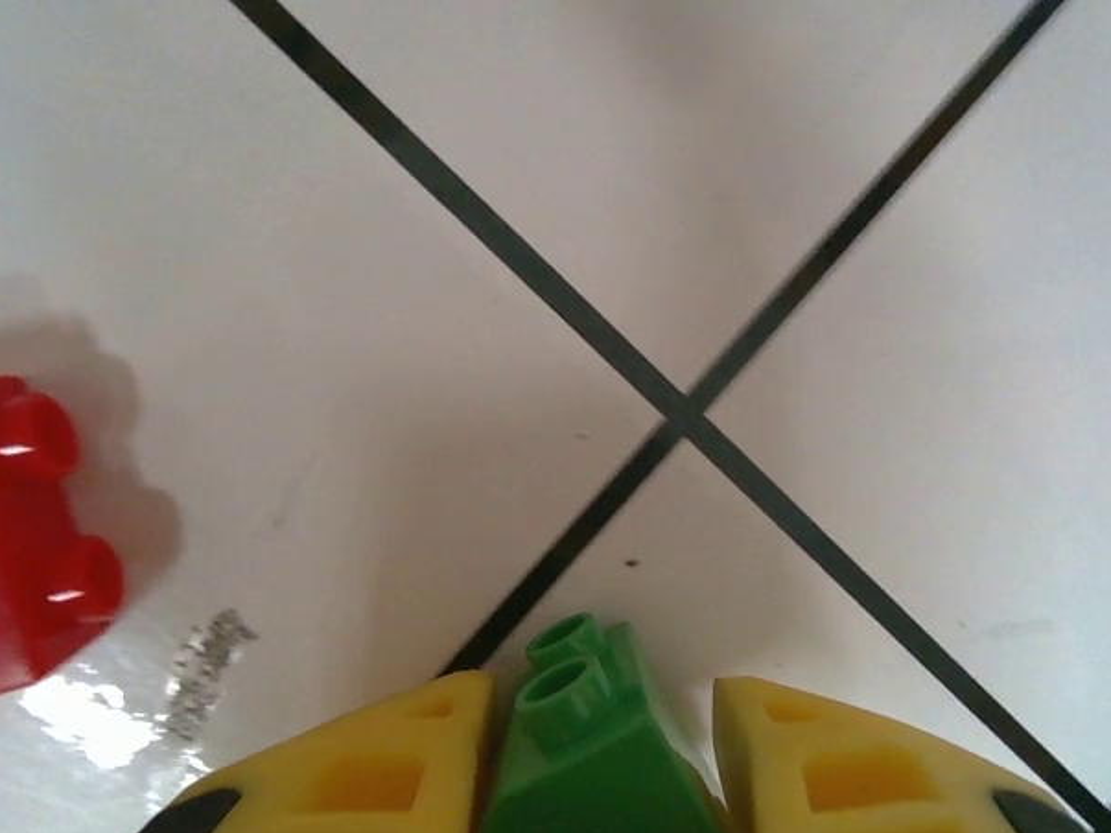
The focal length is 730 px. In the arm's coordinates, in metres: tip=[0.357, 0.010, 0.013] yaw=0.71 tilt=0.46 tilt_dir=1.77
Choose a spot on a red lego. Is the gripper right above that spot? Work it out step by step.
Red lego: pixel (43, 535)
Spot straight below the gripper: (584, 696)
Error right in the image ≈ -0.062 m
Error up in the image ≈ 0.026 m
Image right, in the arm's axes = (cos(yaw), sin(yaw)) = (cos(0.71), sin(0.71)) = (0.758, 0.652)
Image up, in the arm's axes = (-sin(yaw), cos(yaw)) = (-0.652, 0.758)
Move = error right × image right + error up × image up = -0.062 × (0.758, 0.652) + 0.026 × (-0.652, 0.758) = (-0.064, -0.021) m
Goal = tip + move = (0.357, 0.010) + (-0.064, -0.021) = (0.293, -0.011) m
Length of the move = √((-0.064)² + (-0.021)²) = 0.067 m
Lined up (within 0.02 m)? 0.067 ≥ 0.02, so no
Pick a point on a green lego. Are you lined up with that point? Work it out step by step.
Green lego: pixel (596, 774)
Spot straight below the gripper: (584, 696)
Error right in the image ≈ -0.007 m
Error up in the image ≈ 0.007 m, ignoring height (the point only appears below the landing spot because of the viewpoint)
Image right, in the arm's axes = (cos(yaw), sin(yaw)) = (cos(0.71), sin(0.71)) = (0.758, 0.652)
Image up, in the arm's axes = (-sin(yaw), cos(yaw)) = (-0.652, 0.758)
Move = error right × image right + error up × image up = -0.007 × (0.758, 0.652) + 0.007 × (-0.652, 0.758) = (-0.010, 0.001) m
Goal = tip + move = (0.357, 0.010) + (-0.010, 0.001) = (0.347, 0.011) m
Length of the move = √((-0.010)² + 0.001²) = 0.010 m
Lined up (within 0.02 m)? 0.010 < 0.02, so yes
